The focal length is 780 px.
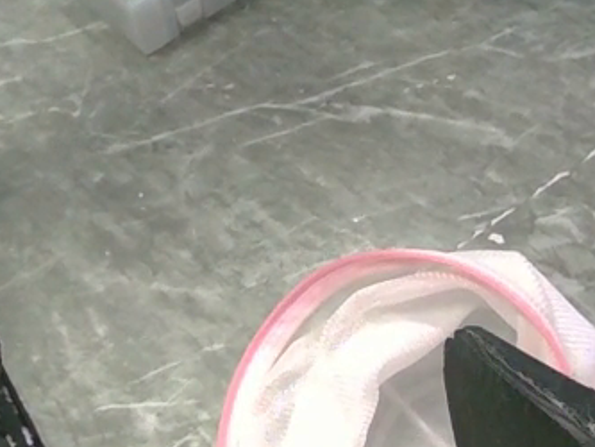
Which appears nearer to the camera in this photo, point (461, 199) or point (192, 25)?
point (461, 199)

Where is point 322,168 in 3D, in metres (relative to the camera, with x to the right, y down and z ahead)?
(0.014, -0.032, 0.467)

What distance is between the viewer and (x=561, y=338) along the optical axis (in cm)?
31.4

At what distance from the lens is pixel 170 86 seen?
1.726 ft

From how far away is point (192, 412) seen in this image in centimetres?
37.9

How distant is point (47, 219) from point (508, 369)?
39.6 centimetres

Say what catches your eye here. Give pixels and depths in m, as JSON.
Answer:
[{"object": "pink-rimmed laundry bag", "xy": [410, 428], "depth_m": 0.360}]

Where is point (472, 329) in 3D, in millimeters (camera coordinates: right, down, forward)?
(31, 19, 139)

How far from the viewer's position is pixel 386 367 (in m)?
0.335

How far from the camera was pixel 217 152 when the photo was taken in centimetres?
48.5

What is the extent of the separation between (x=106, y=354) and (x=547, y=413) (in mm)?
335

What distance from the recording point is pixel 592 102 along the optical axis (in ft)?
1.566

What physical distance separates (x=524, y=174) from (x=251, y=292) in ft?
0.556

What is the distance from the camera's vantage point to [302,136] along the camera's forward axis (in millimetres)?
484

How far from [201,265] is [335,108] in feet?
0.459

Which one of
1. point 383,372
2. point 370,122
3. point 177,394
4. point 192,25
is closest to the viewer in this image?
point 383,372

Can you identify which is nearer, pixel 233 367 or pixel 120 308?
pixel 233 367

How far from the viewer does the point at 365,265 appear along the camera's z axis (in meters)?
0.351
